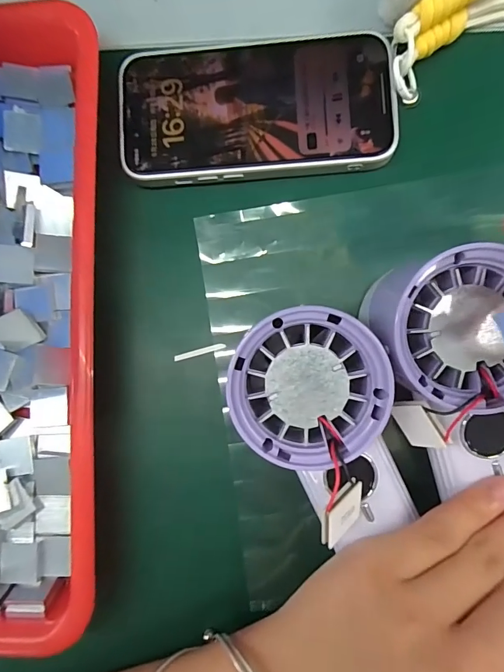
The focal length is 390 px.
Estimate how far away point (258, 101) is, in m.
0.21
